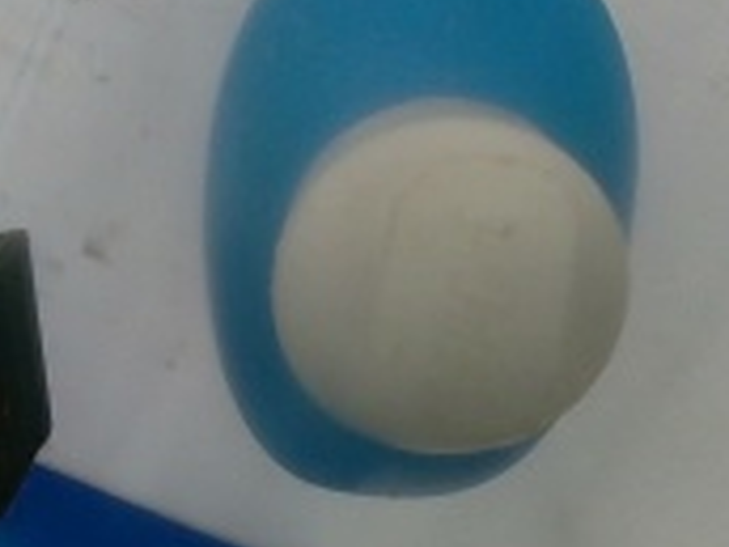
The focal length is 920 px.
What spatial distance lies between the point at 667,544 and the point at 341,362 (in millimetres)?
272

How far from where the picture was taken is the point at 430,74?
0.091 meters

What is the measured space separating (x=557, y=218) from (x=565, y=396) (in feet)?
0.057

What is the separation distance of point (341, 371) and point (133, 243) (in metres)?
0.206

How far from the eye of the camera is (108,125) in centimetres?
26.3

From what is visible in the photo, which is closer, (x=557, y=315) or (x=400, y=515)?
(x=557, y=315)

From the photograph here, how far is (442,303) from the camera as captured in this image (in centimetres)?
7.3

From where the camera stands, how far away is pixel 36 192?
0.268 meters

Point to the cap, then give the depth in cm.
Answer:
(451, 281), 7.2 cm

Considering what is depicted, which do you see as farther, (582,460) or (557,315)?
(582,460)

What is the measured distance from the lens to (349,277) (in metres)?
0.076

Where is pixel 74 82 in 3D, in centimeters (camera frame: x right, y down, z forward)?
(-8.3, -5.4, 25.8)

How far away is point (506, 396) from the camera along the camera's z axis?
0.078 meters

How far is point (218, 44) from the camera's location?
26.1cm

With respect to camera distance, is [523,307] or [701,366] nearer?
[523,307]

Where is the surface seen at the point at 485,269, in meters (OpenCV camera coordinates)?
(0.009, 0.000, 0.072)

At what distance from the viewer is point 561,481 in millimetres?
307

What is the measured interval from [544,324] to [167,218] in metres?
0.213
